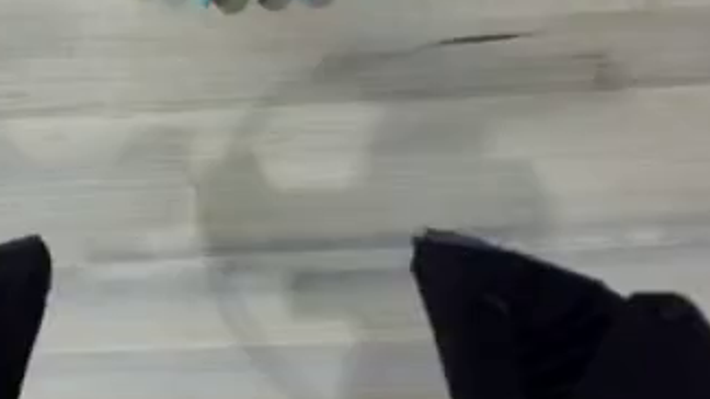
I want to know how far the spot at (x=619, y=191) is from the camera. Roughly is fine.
approximately 20 in

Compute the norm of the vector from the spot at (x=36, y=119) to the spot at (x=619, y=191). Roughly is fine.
approximately 14 in

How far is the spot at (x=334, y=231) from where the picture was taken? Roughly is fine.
approximately 19 in

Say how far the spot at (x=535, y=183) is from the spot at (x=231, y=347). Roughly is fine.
approximately 8 in

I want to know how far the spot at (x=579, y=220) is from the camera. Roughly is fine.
approximately 20 in

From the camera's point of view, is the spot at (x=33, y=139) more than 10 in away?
yes

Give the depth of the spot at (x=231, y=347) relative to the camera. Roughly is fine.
approximately 19 in

